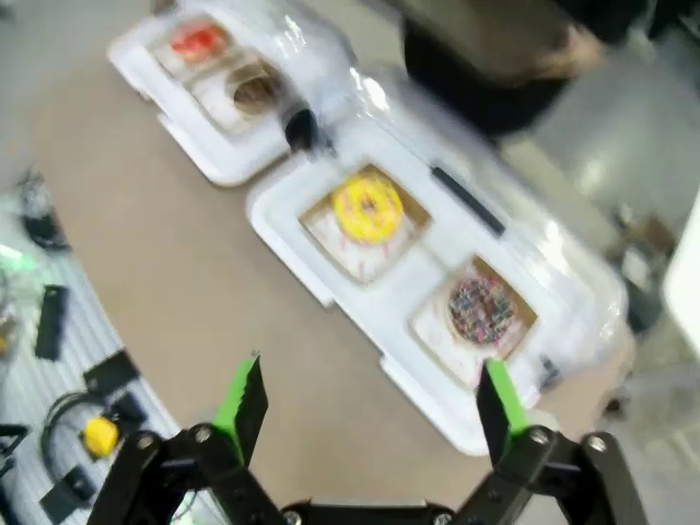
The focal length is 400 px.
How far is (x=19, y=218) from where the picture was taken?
0.640m

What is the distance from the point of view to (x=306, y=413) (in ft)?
1.572

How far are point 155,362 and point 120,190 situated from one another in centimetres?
27.9

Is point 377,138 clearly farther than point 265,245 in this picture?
Yes

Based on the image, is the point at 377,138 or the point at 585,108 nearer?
the point at 377,138

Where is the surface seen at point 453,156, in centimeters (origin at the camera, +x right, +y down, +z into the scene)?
(15.5, -17.5, 58.1)

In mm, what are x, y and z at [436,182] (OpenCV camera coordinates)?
(128, -135, 584)

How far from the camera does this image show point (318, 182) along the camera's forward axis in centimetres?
56.3

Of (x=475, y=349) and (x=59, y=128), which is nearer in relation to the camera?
(x=475, y=349)

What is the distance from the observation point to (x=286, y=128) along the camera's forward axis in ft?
1.764

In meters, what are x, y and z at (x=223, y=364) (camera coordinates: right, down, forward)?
(-0.166, 0.120, 0.490)

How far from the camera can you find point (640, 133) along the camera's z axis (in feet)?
6.366

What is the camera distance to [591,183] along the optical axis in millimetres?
1754

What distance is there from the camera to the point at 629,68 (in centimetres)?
215.9

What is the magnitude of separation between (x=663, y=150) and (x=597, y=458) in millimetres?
2802

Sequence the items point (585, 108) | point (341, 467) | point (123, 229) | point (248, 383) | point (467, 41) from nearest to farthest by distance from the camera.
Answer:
point (248, 383), point (467, 41), point (341, 467), point (123, 229), point (585, 108)

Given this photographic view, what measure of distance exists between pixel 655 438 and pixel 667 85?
2.637m

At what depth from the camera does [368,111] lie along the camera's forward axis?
60.5cm

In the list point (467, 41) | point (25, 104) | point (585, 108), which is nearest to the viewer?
point (467, 41)

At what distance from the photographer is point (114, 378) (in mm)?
590

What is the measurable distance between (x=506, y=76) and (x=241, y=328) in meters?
0.465

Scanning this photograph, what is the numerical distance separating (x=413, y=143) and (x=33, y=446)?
0.887 m
